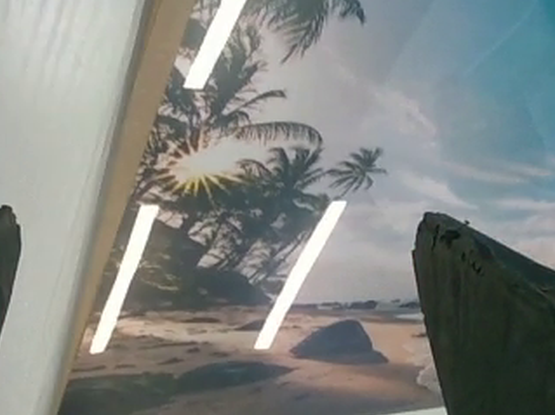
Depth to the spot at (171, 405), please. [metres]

Approximately 0.340 meters.

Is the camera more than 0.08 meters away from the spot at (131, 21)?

Yes.

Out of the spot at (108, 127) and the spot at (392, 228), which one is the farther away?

The spot at (392, 228) is farther.

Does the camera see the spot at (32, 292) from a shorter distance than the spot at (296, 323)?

Yes.

